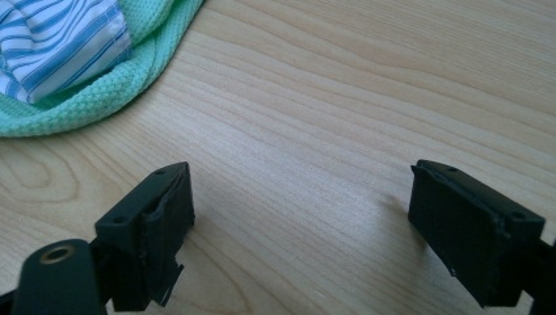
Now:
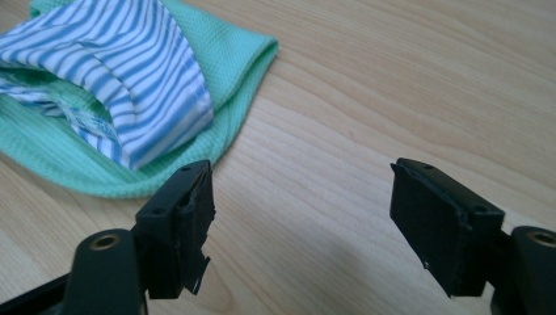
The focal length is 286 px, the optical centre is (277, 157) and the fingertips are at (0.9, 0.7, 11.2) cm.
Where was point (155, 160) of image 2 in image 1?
[57, 89]
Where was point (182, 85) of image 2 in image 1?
[89, 5]
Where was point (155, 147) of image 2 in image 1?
[56, 73]
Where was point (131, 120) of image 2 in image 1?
[27, 45]
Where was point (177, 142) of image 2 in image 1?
[87, 70]
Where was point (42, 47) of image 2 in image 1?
out of view
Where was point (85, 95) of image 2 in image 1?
out of view
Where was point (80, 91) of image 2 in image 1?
out of view
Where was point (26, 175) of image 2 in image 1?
out of view
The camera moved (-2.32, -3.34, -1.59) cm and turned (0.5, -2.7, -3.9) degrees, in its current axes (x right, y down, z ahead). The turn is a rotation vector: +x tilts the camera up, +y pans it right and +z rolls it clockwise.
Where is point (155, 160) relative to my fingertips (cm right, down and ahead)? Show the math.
In image 1: (57, 89)
Lens distortion: small
Corrected for the turn = (57, 89) rotated by (-0.5, 2.7, 3.9) degrees = (83, 80)
Disparity in y = 80 - 160 = -80 px
Pixels from centre = 80 - 157 = -77 px
Depth = (focal length · move down - pixels from centre · move ahead) / disparity = (286 · (-3.34) - (-77) · (-1.59)) / (-80) = (-955.24 - 122.43) / (-80) = -1077.67 / (-80) = 13.5 cm
Right of the camera = (x - centre x) · depth / focal length = (155 - 277) · 13.5 / 286 = -5.8 cm
Down from the camera = (y - centre y) · depth / focal length = (160 - 157) · 13.5 / 286 = 0.1 cm
Offset = (right, down, depth) - fingertips = (-5.8, 0.1, 13.5) - (0.9, 0.7, 11.2) = (-6.7, -0.6, 2.3) cm
Would the fingertips close on that exact spot? no
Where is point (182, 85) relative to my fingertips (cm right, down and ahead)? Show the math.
In image 1: (89, 5)
Lens distortion: small
Corrected for the turn = (89, 5) rotated by (-0.5, 2.7, 3.9) degrees = (119, 1)
Disparity in y = 1 - 85 = -84 px
Pixels from centre = 1 - 157 = -156 px
Depth = (focal length · move down - pixels from centre · move ahead) / disparity = (286 · (-3.34) - (-156) · (-1.59)) / (-84) = (-955.24 - 248.04) / (-84) = -1203.28 / (-84) = 14.3 cm
Right of the camera = (x - centre x) · depth / focal length = (182 - 277) · 14.3 / 286 = -4.8 cm
Down from the camera = (y - centre y) · depth / focal length = (85 - 157) · 14.3 / 286 = -3.6 cm
Offset = (right, down, depth) - fingertips = (-4.8, -3.6, 14.3) - (0.9, 0.7, 11.2) = (-5.7, -4.3, 3.1) cm
Would the fingertips close on that exact spot? no
